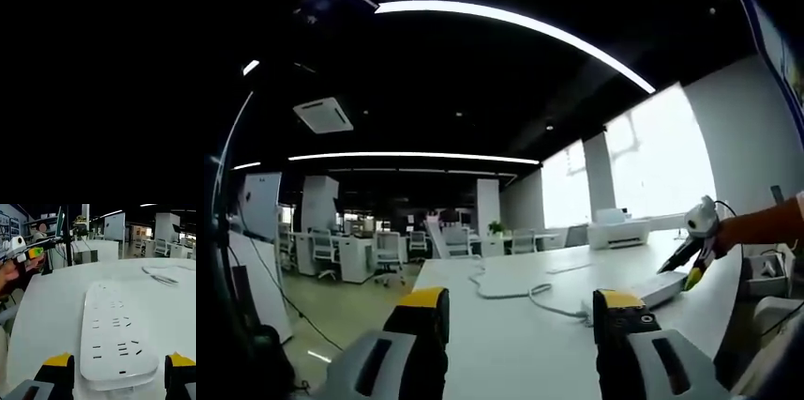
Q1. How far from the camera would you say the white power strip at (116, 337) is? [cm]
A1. 11.0cm, roughly.

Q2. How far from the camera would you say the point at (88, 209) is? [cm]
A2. 255.7cm, roughly.

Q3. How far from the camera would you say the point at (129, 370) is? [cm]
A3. 7.6cm, roughly.

